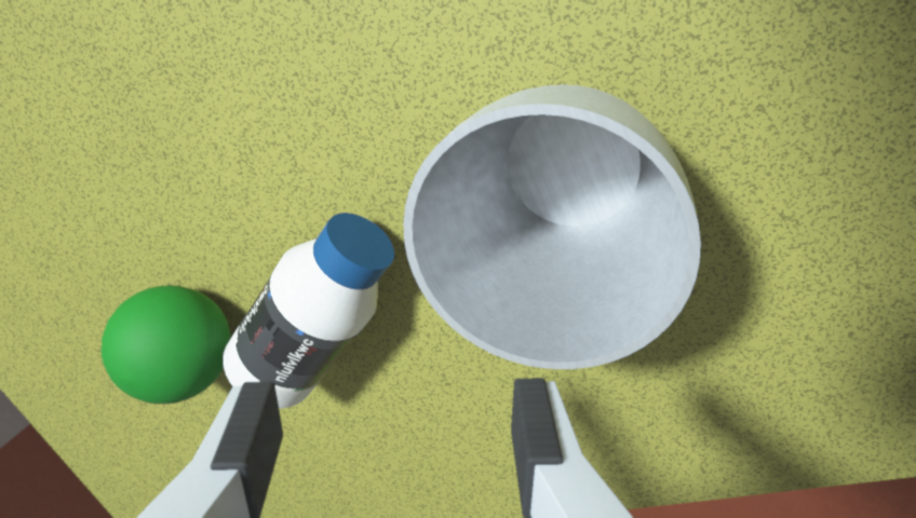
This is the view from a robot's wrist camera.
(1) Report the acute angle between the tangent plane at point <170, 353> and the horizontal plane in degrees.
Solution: 50
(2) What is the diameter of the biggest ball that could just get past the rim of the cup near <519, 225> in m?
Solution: 0.078
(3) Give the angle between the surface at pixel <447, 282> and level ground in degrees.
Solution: 86
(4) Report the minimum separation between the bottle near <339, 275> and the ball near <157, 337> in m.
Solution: 0.005
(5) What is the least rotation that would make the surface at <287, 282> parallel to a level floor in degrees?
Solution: 45
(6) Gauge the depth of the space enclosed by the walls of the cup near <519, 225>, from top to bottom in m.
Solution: 0.068
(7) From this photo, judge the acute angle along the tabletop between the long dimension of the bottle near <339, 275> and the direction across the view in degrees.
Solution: 55
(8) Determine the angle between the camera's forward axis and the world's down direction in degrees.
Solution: 33
